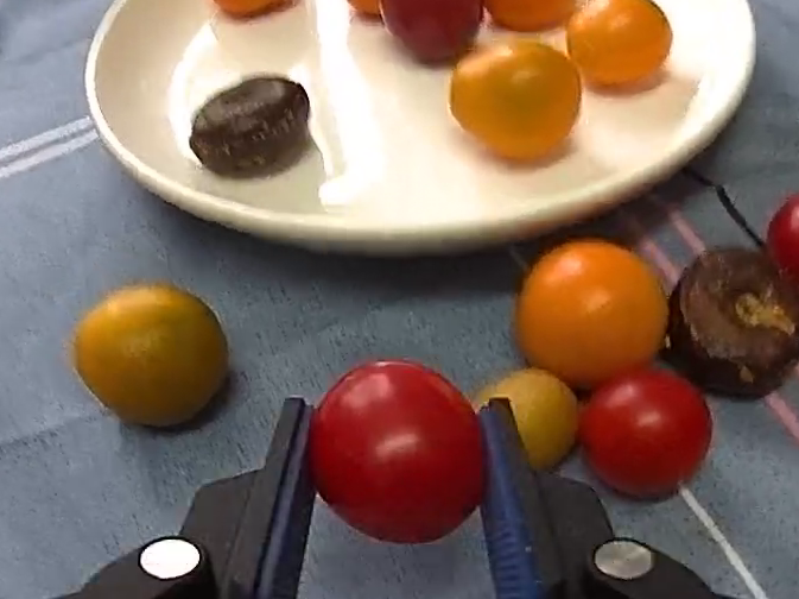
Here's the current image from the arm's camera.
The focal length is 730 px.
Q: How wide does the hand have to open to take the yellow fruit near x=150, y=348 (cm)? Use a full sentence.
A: The real-world width of the yellow fruit near x=150, y=348 is close to 3.9 cm.
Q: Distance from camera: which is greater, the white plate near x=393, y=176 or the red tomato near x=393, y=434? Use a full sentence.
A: Between the white plate near x=393, y=176 and the red tomato near x=393, y=434, the one lying at greater depth is the white plate.
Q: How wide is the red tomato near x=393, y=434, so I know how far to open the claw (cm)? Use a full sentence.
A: The width of the red tomato near x=393, y=434 is 2.7 cm.
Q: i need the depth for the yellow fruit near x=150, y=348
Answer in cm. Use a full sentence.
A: The yellow fruit near x=150, y=348 appears at a camera distance of 17.7 cm.
